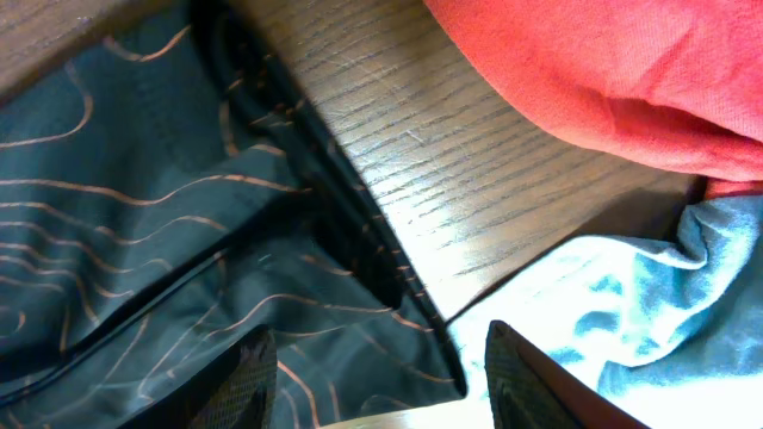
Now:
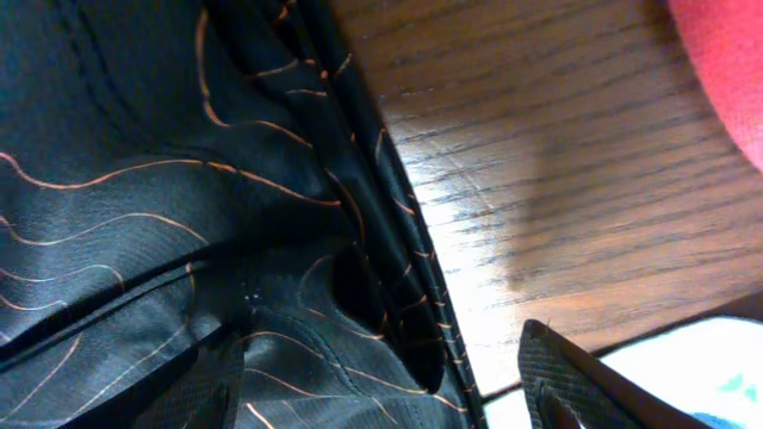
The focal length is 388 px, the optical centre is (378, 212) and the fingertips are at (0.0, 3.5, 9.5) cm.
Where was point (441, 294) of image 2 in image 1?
[395, 244]
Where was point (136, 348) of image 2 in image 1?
[186, 320]
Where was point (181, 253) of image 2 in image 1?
[210, 243]
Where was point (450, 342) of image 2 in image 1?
[409, 280]
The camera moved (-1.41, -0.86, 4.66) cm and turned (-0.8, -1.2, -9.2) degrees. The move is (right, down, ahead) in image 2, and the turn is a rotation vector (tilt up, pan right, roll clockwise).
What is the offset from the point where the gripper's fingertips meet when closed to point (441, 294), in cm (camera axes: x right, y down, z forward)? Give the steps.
Same point in image 1: (395, 244)
Lens distortion: small
Corrected for the turn = (395, 244) rotated by (0.8, 1.2, 9.2) degrees = (398, 242)
Shift in y = 242 − 294 = -52 px
Pixels from centre = 242 − 212 = 30 px
Depth = (focal length × move down − pixels from centre × move ahead) / shift = (388 × (-0.86) − 30 × 4.66) / (-52) = (-333.68 − 139.8) / (-52) = -473.48 / (-52) = 9.1 cm
Right of the camera = (x − centre x) × depth / focal length = (441 − 378) × 9.1 / 388 = 1.5 cm
Down from the camera = (y − centre y) × depth / focal length = (294 − 212) × 9.1 / 388 = 1.9 cm
Offset = (right, down, depth) − fingertips = (1.5, 1.9, 9.1) − (0.0, 3.5, 9.5) = (1.5, -1.6, -0.4) cm
Would closing now pinch that exact spot? maybe
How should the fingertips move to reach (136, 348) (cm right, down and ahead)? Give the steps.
Same point in image 1: (186, 320)
Lens distortion: small
Corrected for the turn = (186, 320) rotated by (0.8, 1.2, 9.2) degrees = (182, 282)
Shift in y = 282 − 348 = -66 px
Pixels from centre = 282 − 212 = 70 px
Depth = (focal length × move down − pixels from centre × move ahead) / shift = (388 × (-0.86) − 70 × 4.66) / (-66) = (-333.68 − 326.2) / (-66) = -659.88 / (-66) = 10.0 cm
Right of the camera = (x − centre x) × depth / focal length = (136 − 378) × 10.0 / 388 = -6.2 cm
Down from the camera = (y − centre y) × depth / focal length = (348 − 212) × 10.0 / 388 = 3.5 cm
Offset = (right, down, depth) − fingertips = (-6.2, 3.5, 10.0) − (0.0, 3.5, 9.5) = (-6.2, 0.0, 0.5) cm
Would closing now pinch that exact spot? no
